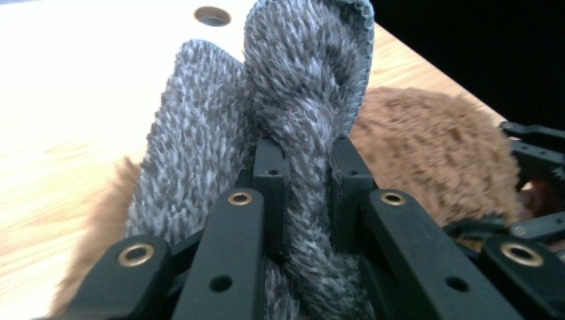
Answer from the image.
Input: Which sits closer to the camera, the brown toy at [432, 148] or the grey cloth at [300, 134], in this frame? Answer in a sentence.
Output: Comparing how far the brown toy at [432, 148] and the grey cloth at [300, 134] are from the camera, the nearer is the grey cloth.
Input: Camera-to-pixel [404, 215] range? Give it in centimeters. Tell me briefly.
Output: Pixel [404, 215] lies at roughly 7.0 centimeters from the camera.
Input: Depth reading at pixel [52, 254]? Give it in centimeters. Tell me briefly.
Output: Along the camera's viewing axis, pixel [52, 254] is 18.6 centimeters out.
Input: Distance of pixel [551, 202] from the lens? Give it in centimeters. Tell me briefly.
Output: The camera sees pixel [551, 202] at a depth of 20.4 centimeters.
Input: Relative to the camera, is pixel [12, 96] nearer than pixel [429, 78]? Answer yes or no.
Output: yes
